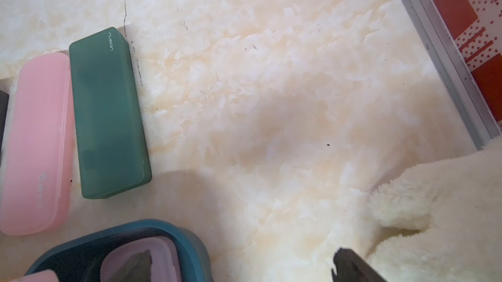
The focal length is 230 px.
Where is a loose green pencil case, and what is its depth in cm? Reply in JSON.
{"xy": [108, 113], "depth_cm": 27.7}
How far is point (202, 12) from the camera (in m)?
0.325
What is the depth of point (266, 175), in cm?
25.5
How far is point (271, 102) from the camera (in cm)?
27.7
